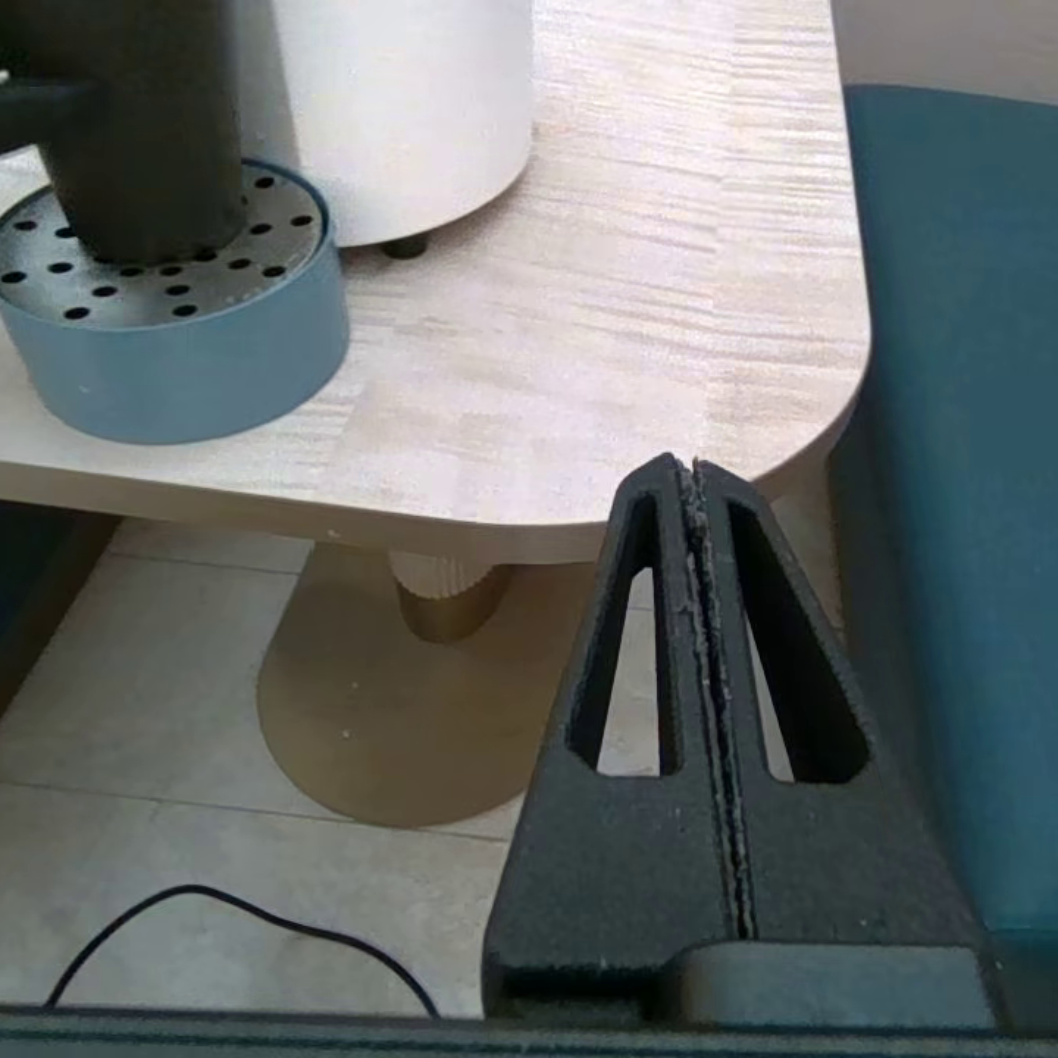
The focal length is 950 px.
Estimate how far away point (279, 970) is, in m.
0.890
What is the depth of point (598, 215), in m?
0.460
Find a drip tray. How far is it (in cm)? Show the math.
Location: (166, 347)
Edge pixels: (7, 333), (344, 282)
Apparent size = √((344 − 7)² + (333 − 282)²) = 341 px
True size ≈ 11.5 cm
Depth = focal length × true size / apparent size = 950 × 11.5 / 341 = 32.0 cm
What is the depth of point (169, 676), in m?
1.099
